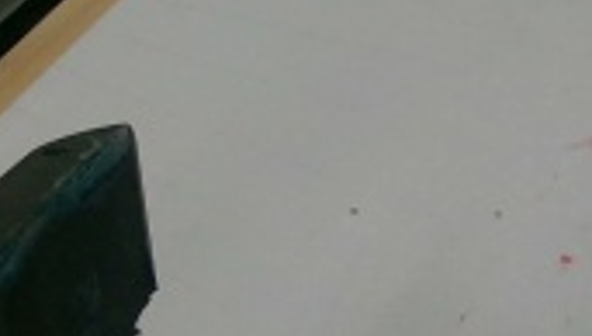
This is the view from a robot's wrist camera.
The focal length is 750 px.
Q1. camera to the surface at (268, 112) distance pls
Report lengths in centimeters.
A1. Maybe 31.3 centimeters.

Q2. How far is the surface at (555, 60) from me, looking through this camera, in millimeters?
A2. The camera is 257 millimeters from the surface at (555, 60).

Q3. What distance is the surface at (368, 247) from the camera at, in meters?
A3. It's roughly 0.242 meters from the lens.

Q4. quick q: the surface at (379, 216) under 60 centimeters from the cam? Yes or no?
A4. yes

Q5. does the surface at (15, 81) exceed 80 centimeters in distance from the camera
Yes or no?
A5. no

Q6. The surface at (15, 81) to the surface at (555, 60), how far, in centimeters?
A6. Around 31.1 centimeters.

